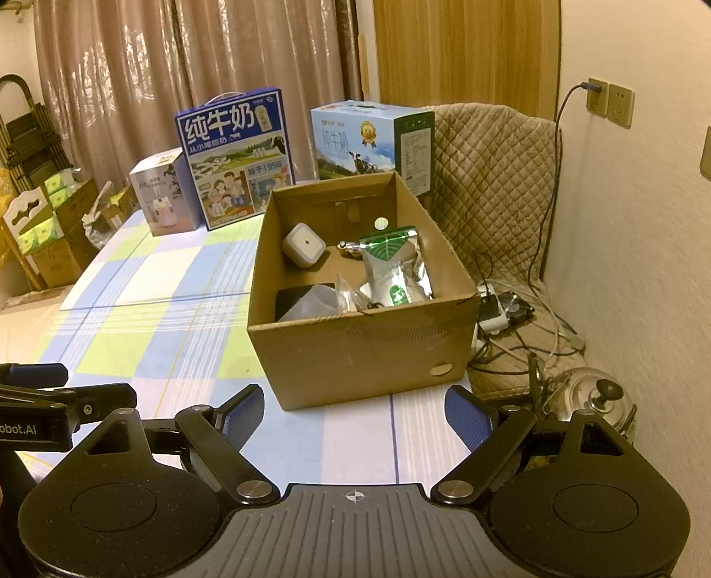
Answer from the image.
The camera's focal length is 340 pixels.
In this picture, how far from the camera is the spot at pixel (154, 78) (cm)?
roughly 128.2 centimetres
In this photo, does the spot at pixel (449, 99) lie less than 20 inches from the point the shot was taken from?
no
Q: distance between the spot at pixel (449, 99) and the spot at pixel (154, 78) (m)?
roughly 1.486 metres
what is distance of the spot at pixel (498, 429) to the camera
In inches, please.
roughly 3.0 inches
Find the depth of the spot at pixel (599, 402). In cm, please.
roughly 45.6 centimetres
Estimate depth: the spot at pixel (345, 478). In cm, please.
roughly 29.7 centimetres
